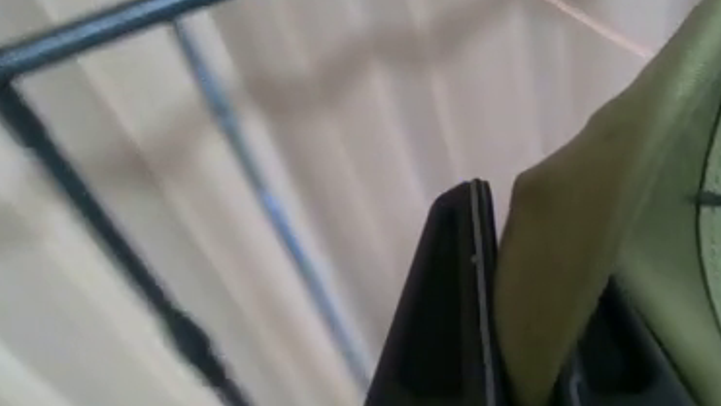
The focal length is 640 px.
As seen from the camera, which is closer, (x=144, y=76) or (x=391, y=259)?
(x=144, y=76)

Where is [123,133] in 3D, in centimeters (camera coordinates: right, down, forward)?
(-28.3, -8.4, 82.3)

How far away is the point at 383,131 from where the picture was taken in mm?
875

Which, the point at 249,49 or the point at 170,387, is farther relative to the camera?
the point at 170,387

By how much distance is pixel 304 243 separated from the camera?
91.8cm

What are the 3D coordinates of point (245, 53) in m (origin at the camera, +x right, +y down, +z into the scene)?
(-0.126, -0.169, 0.750)

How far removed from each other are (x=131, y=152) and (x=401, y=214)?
382mm

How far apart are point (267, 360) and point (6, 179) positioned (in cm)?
50.9

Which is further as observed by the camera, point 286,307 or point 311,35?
point 286,307

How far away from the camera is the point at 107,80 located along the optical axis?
2.535 ft

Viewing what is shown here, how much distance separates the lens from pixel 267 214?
0.877 meters

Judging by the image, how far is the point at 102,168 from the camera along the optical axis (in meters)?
0.820

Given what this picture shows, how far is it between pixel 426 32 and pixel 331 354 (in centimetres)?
55.9

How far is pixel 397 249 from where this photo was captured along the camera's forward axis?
103.3cm

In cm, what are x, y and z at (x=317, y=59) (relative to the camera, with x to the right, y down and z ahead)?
(-4.9, -17.8, 80.7)

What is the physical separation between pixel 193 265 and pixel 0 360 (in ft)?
0.884

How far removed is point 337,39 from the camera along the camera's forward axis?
0.790 meters

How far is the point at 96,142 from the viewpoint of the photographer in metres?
0.804

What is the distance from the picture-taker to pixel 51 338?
0.940 m

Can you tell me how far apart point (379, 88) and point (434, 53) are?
8.5cm

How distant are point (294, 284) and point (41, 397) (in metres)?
0.391
